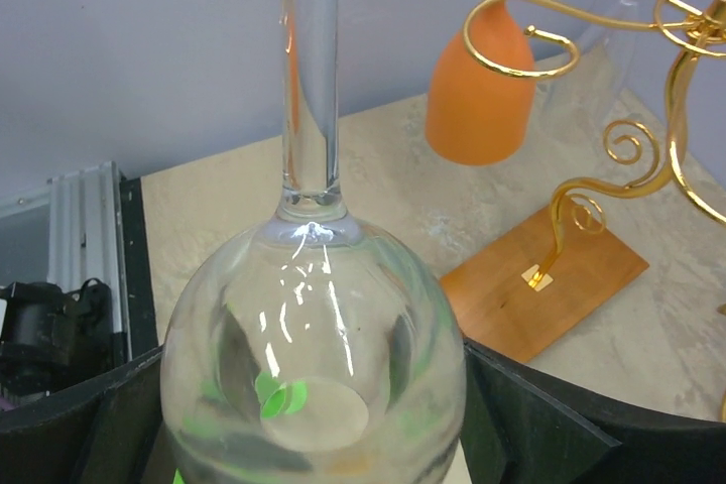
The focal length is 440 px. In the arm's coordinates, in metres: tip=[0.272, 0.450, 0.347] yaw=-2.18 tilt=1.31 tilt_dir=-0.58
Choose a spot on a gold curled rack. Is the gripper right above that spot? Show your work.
Gold curled rack: pixel (706, 34)
Where the gripper would land: (319, 354)
Gap right in the image ≈ 0.195 m
Gap up in the image ≈ 0.156 m
Image right, in the arm's axes = (cos(yaw), sin(yaw)) = (cos(-2.18), sin(-2.18)) = (-0.572, -0.820)
Image up, in the arm's axes = (-sin(yaw), cos(yaw)) = (0.820, -0.572)
Move = gap right · image right + gap up · image up = 0.195 · (-0.572, -0.820) + 0.156 · (0.820, -0.572) = (0.016, -0.249) m
Target = tip + move = (0.272, 0.450) + (0.016, -0.249) = (0.288, 0.201) m
Length of the move = √(0.016² + (-0.249)²) = 0.250 m
Lined up (within 0.02 m)? 0.250 ≥ 0.02, so no
